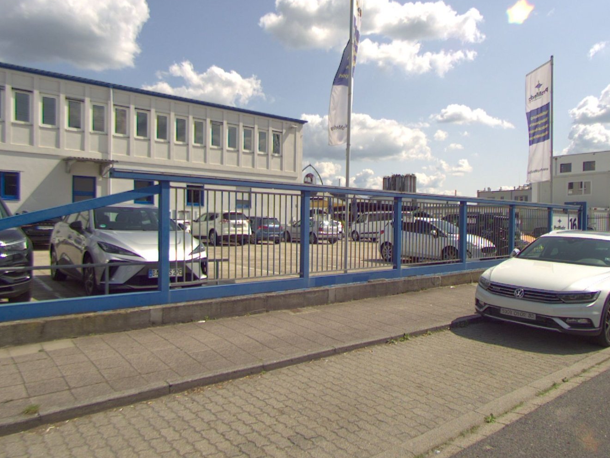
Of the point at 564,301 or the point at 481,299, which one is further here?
the point at 481,299

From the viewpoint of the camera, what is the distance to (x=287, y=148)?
3004 centimetres

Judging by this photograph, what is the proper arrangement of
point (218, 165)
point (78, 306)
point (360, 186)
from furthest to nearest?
point (218, 165) > point (360, 186) > point (78, 306)

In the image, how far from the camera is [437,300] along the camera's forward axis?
8.19m

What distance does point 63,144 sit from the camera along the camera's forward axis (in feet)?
72.8

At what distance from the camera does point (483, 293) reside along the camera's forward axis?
6.81 m

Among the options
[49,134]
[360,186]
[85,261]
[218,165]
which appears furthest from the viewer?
[218,165]

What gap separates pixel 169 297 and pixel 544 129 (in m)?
15.1

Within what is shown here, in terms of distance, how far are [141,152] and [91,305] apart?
2016 centimetres

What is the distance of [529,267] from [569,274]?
2.01 feet

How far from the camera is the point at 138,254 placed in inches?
268

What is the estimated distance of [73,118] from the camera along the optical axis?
2839 centimetres

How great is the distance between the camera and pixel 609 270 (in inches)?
267

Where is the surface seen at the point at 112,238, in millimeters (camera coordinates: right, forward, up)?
(-2876, 6940, -128)

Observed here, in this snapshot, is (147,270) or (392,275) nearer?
(147,270)

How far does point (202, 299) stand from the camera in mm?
6471

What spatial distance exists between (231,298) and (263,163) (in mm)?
22881

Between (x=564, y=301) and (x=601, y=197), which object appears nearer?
(x=564, y=301)

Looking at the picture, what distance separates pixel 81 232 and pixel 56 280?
200cm

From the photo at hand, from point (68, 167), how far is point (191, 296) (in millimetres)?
18760

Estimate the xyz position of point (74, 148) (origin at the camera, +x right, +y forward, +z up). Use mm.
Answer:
(-11093, 22474, 3726)

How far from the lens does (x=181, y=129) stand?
29464 mm

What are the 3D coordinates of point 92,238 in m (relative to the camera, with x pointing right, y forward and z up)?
(-3.22, 7.06, -0.14)
